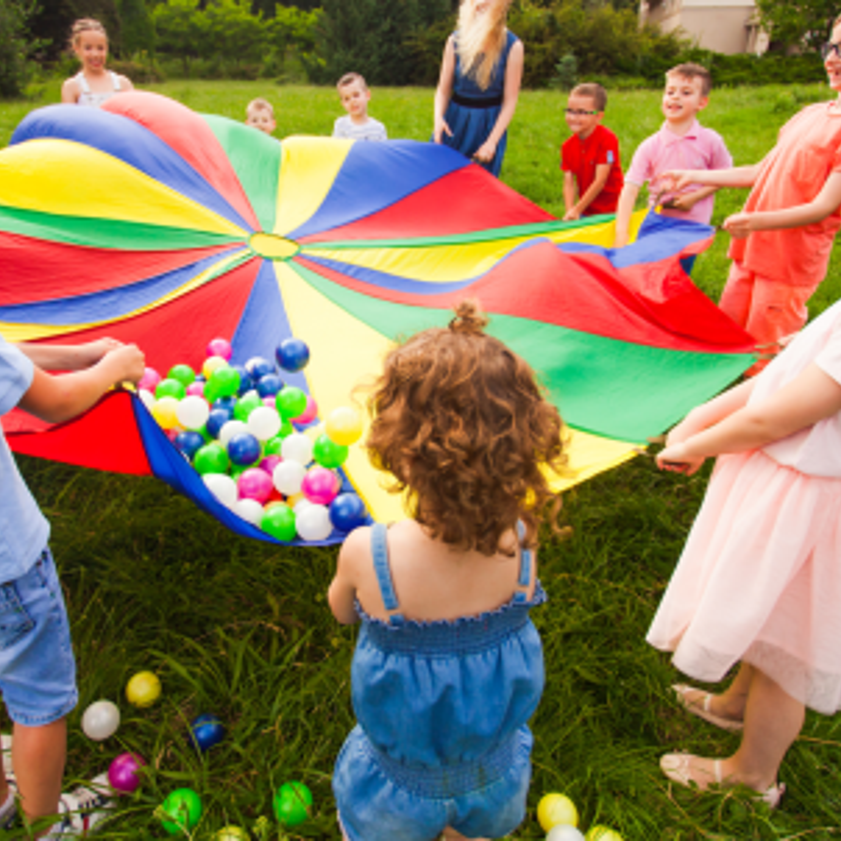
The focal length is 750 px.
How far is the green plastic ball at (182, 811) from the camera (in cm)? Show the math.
Endpoints: (196, 792), (165, 830)
Physical size ≈ 11.2 cm
Size in the image = √((196 - 165)² + (830 - 792)²) = 49 px
Distance from the camera = focal length · physical size / size in the image = 750 · 11.2 / 49 = 171.4 cm
